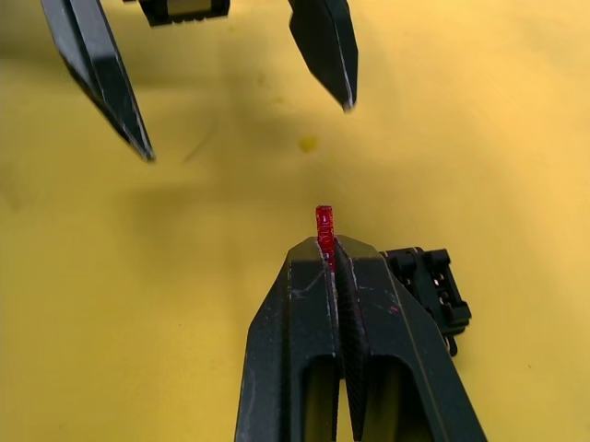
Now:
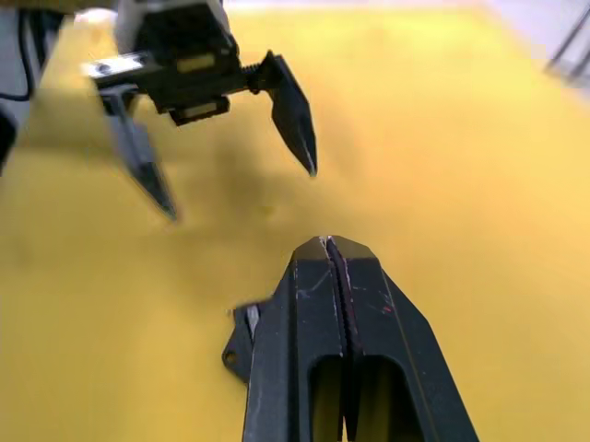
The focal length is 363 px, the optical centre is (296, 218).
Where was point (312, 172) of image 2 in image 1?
moved
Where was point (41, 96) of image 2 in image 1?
out of view
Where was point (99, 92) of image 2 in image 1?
out of view
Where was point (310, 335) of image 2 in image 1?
on the gripper
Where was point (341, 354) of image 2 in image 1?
on the gripper
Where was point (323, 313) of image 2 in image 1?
on the gripper
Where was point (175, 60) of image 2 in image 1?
out of view
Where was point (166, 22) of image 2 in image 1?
out of view
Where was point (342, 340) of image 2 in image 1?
on the gripper
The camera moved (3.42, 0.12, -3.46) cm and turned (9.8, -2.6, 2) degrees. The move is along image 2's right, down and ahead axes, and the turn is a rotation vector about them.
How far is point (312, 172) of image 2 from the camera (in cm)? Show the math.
Same point in image 1: it moved, so can't triangulate
Depth ≈ 20.4 cm
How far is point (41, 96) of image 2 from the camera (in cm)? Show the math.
Same point in image 1: out of view, so can't triangulate
Depth ≈ 30.7 cm
